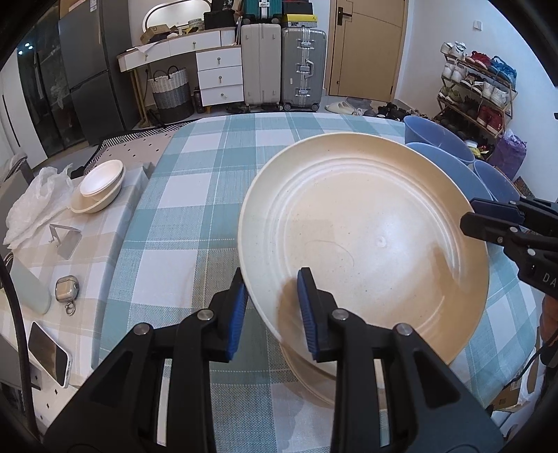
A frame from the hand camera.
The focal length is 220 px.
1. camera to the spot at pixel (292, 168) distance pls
Maybe 17.0 centimeters.
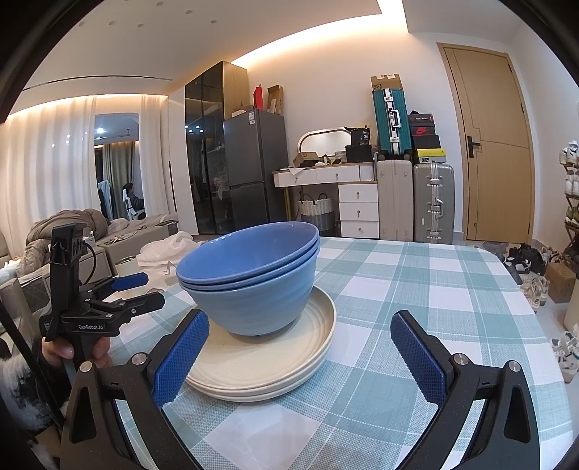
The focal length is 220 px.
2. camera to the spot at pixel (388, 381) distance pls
Maybe 18.1 centimeters.
